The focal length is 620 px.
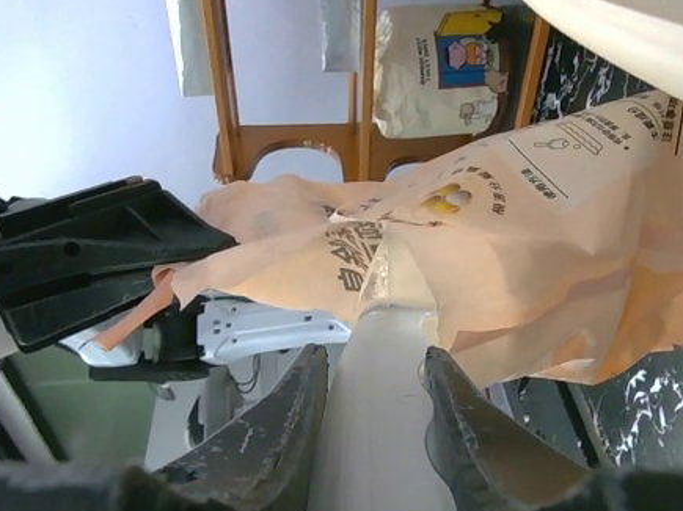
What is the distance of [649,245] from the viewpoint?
232 mm

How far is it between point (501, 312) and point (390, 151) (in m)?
0.471

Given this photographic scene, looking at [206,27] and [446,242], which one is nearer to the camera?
[446,242]

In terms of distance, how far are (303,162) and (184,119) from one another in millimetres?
174

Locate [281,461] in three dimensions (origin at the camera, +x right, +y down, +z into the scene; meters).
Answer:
(-0.008, 0.027, 0.079)

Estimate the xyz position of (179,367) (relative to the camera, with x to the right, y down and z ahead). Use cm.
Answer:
(-17.5, 12.2, 67.8)

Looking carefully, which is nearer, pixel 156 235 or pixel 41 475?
pixel 41 475

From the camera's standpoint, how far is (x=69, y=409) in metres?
3.629

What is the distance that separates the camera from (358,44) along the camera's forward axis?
1.935 feet

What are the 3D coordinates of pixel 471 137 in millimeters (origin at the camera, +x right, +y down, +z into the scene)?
(136, -123, 637)

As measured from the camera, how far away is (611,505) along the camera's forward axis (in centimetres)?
3.5

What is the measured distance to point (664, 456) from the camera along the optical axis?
36.9cm

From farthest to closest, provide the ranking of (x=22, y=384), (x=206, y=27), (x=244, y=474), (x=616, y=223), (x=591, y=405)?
(x=22, y=384), (x=206, y=27), (x=591, y=405), (x=616, y=223), (x=244, y=474)

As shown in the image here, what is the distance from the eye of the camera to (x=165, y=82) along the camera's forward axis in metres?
0.811

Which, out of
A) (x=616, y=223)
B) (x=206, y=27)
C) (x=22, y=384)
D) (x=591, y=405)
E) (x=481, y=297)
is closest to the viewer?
(x=481, y=297)

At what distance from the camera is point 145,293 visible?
1.087 feet

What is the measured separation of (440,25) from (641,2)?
0.430 meters

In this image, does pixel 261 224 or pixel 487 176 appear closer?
pixel 487 176

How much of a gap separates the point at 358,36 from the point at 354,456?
0.536 metres

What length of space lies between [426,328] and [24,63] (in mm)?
793

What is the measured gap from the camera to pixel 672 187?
233 mm

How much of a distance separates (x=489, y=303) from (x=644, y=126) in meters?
0.114

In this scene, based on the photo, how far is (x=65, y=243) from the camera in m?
0.320
